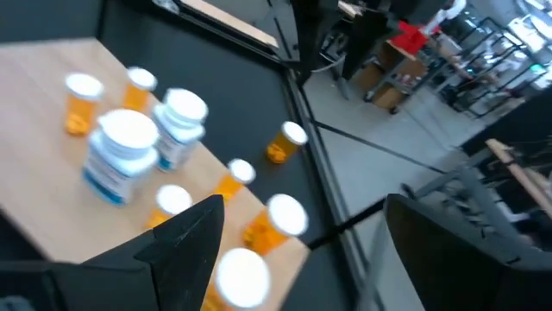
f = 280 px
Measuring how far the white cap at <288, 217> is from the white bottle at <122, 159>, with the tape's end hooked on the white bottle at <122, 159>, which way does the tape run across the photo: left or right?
Right.

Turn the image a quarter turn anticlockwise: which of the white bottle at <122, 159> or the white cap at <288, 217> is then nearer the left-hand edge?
The white bottle.

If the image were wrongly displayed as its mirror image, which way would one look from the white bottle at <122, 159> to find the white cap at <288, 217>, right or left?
Left.

